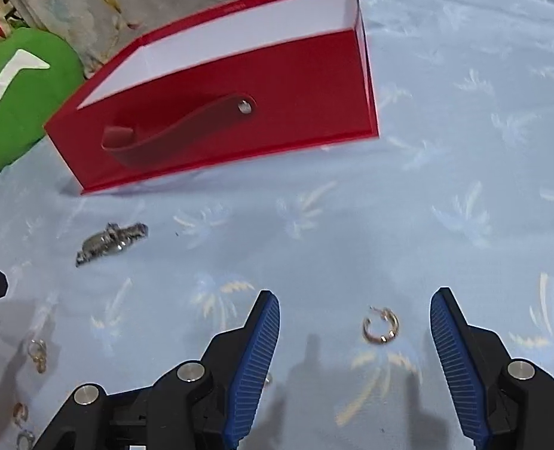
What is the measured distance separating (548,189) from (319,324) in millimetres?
168

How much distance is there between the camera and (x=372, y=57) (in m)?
0.394

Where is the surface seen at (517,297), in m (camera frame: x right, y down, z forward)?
(0.117, 0.038, 0.153)

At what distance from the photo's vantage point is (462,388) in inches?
3.06

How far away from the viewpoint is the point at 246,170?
0.302 m

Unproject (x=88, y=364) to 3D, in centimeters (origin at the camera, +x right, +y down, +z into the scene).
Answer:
(-13.1, 9.2, 21.4)

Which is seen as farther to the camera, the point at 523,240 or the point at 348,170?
the point at 348,170

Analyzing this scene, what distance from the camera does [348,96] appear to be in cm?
26.5

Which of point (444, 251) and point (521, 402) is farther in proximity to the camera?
point (444, 251)

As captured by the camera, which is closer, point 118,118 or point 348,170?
point 348,170

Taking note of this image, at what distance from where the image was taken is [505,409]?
6.1 centimetres

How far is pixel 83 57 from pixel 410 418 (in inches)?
34.29

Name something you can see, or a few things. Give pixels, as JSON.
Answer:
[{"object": "gold hoop earring", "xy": [381, 325]}]

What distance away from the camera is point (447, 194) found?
0.709ft

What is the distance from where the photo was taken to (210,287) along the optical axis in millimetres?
227

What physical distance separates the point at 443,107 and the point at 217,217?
20.9 cm

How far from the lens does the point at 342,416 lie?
148 millimetres

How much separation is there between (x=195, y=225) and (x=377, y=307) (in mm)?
151
